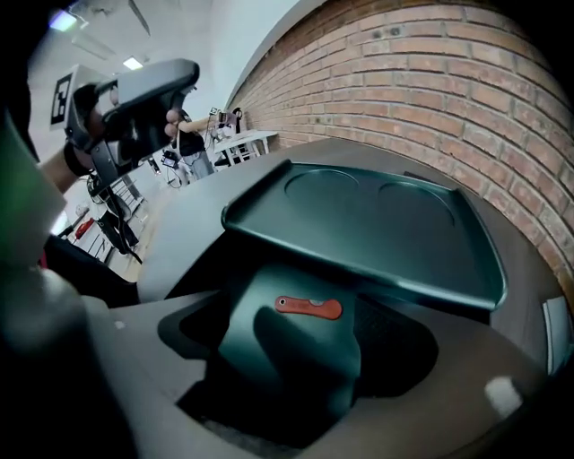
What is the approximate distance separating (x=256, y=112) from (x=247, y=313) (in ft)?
6.256

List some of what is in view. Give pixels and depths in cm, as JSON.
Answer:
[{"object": "red utility knife", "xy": [308, 307], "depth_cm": 11.1}]

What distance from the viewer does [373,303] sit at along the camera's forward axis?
0.199 feet

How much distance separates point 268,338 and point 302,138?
3.369 ft

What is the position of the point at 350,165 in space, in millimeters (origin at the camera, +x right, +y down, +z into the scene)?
(167, -166, 329)

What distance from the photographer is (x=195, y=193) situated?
0.374 metres

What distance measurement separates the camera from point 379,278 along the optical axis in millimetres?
68

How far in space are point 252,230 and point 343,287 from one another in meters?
0.100

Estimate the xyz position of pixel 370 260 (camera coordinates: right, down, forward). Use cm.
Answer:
(5.1, 2.1, 7.6)

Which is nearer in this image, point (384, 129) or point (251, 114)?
point (384, 129)

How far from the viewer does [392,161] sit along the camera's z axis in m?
0.324

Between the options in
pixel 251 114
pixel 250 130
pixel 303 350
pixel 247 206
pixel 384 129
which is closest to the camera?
pixel 303 350

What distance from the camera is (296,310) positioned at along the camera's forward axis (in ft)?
0.365

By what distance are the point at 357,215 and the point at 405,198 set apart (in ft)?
0.204

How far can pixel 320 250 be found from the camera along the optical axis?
8.7 centimetres

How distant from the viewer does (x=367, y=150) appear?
40.9 centimetres

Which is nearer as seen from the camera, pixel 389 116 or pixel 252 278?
pixel 252 278

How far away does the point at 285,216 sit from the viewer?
116mm
